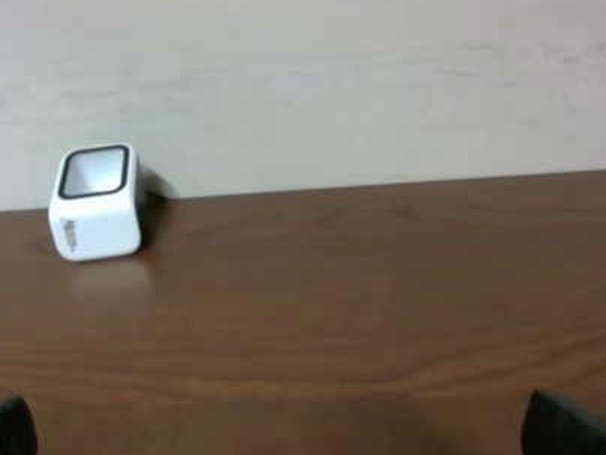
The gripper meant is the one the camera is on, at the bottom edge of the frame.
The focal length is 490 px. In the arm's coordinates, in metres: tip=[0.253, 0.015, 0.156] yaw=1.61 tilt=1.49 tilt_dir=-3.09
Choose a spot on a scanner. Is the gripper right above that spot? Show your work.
Scanner: pixel (96, 203)
Going straight down, the gripper lands: below the image
Offset right in the image ~ -0.186 m
Offset up in the image ~ 0.375 m
Image right, in the arm's axes = (cos(yaw), sin(yaw)) = (cos(1.61), sin(1.61)) = (-0.039, 0.999)
Image up, in the arm's axes = (-sin(yaw), cos(yaw)) = (-0.999, -0.039)
Move = offset right * image right + offset up * image up = -0.186 * (-0.039, 0.999) + 0.375 * (-0.999, -0.039) = (-0.367, -0.200) m
Target = tip + move = (0.253, 0.015) + (-0.367, -0.200) = (-0.114, -0.185) m
Distance to move = sqrt((-0.367)**2 + (-0.200)**2) = 0.418 m
Lined up (within 0.02 m)? 0.418 >= 0.02, so no
